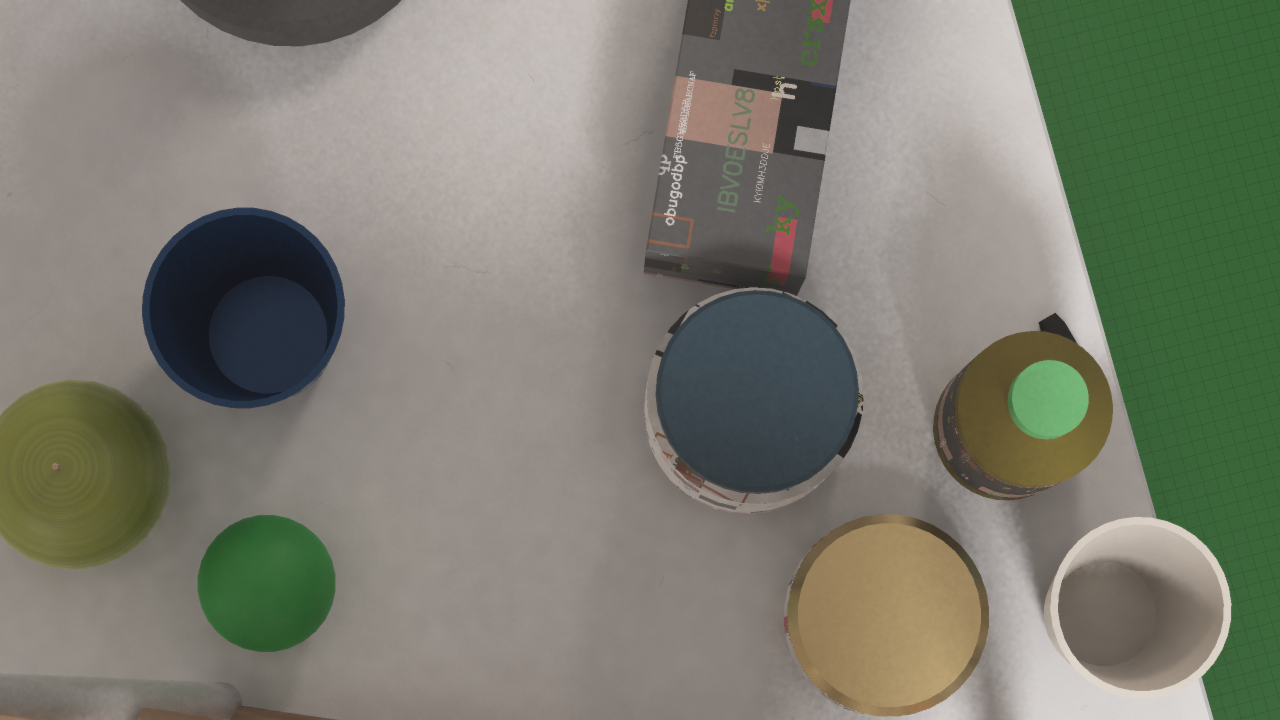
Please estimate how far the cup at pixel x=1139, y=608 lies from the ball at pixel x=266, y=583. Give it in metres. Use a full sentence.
Between the cup at pixel x=1139, y=608 and the ball at pixel x=266, y=583, the distance is 0.4 m.
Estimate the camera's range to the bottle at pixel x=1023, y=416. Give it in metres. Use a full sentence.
The image puts the bottle at pixel x=1023, y=416 at a depth of 1.2 m.
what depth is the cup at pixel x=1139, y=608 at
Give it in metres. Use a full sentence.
Measured from the camera, the cup at pixel x=1139, y=608 is 1.3 m away.
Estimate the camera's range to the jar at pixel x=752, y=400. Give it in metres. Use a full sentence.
Seen from the camera, the jar at pixel x=752, y=400 lies at a depth of 1.2 m.
